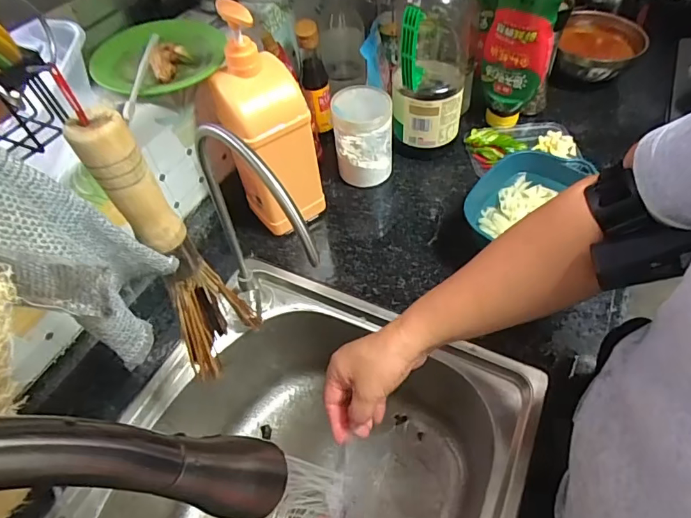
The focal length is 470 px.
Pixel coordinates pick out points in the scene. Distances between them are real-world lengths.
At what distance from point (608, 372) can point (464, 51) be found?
0.472 m

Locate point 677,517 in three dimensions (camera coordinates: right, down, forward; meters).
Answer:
(0.156, 0.121, 0.210)

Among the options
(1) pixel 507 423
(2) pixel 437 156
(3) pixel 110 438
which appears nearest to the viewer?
(3) pixel 110 438

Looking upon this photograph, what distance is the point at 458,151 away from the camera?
739 mm

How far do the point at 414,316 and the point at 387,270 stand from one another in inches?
8.20

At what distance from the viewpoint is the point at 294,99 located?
539 mm

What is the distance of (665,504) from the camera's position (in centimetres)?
22.2

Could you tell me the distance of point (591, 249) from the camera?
0.332 meters

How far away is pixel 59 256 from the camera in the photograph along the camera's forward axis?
23.0 cm

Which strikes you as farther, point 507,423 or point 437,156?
point 437,156

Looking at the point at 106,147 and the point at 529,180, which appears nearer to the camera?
the point at 106,147

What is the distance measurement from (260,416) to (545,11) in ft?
2.276

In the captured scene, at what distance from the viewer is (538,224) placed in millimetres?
364

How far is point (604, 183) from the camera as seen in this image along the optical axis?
0.344 metres

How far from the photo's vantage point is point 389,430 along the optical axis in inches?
26.87

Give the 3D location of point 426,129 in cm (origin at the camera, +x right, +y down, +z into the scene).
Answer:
(12.4, -19.3, 68.2)

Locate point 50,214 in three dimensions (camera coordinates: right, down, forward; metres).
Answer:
(-0.142, -0.022, 0.236)

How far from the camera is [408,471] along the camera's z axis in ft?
2.140

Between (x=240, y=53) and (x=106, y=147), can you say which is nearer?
(x=106, y=147)

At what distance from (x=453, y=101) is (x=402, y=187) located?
0.144 metres

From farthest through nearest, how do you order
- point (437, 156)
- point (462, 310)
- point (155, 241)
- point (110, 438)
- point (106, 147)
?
point (437, 156), point (462, 310), point (155, 241), point (106, 147), point (110, 438)

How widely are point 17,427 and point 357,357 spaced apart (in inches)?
10.74

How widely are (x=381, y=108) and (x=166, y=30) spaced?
0.289 metres
